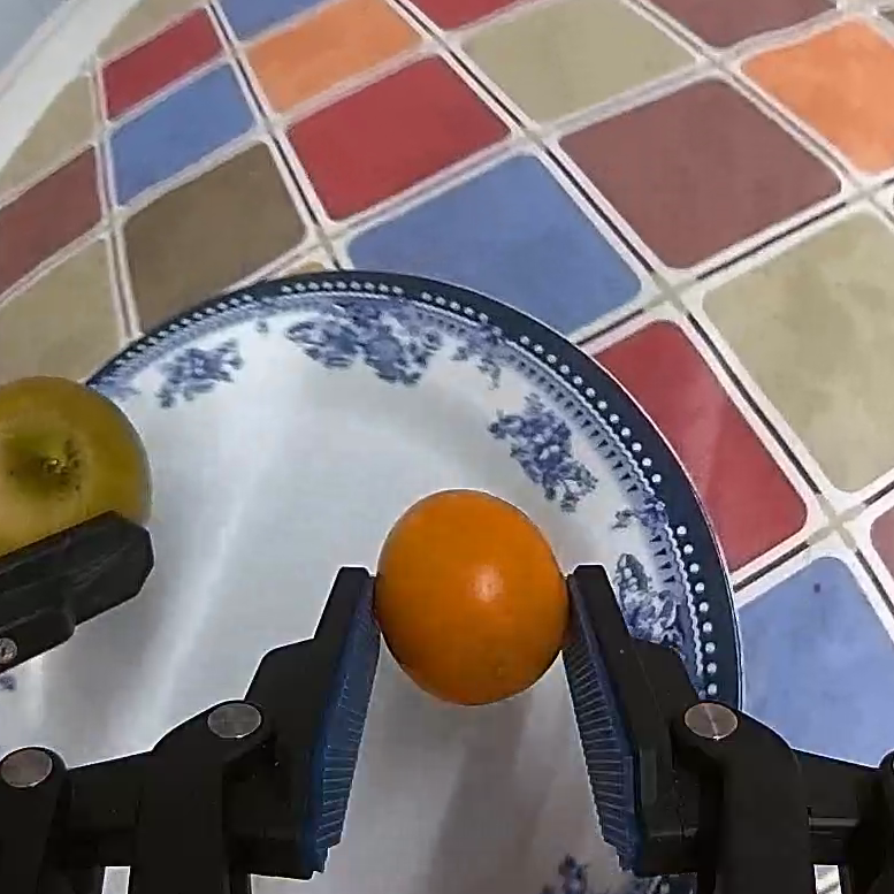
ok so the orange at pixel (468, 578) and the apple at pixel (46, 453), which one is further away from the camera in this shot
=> The apple is farther.
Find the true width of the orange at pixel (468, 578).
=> 3.0 centimetres wide.
